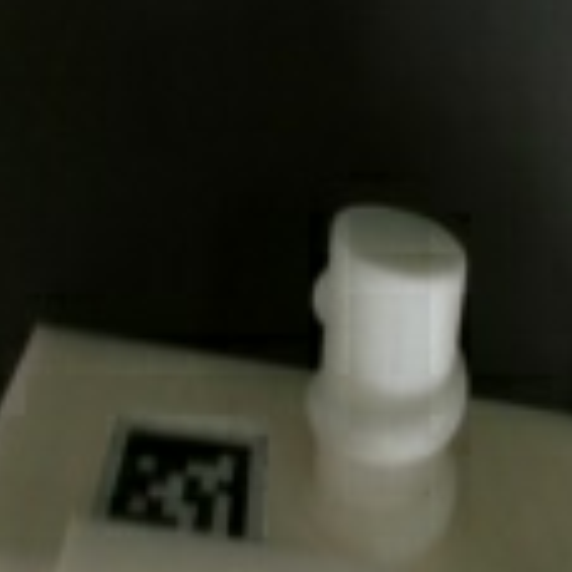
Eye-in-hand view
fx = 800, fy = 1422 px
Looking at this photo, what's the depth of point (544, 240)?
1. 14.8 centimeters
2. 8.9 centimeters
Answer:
1. 14.8 centimeters
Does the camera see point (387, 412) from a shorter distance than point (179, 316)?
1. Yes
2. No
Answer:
1. Yes
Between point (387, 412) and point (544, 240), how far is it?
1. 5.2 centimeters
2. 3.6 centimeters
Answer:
1. 5.2 centimeters
